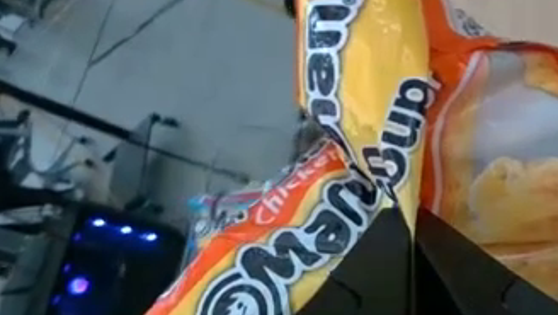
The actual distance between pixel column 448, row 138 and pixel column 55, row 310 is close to 248.6 cm.
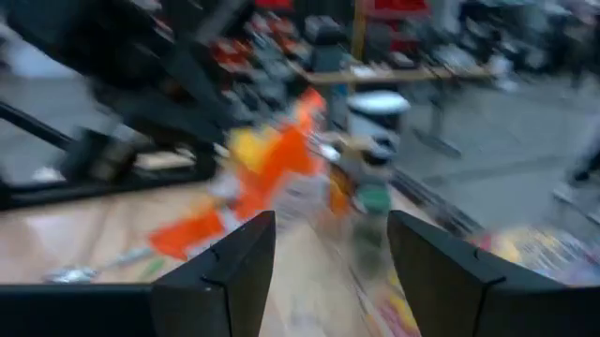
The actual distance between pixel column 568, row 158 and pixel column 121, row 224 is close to 351.1 cm.
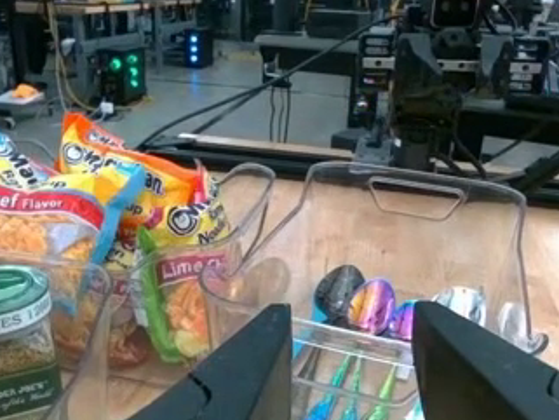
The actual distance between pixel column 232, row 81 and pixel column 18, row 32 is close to 175.2 cm.
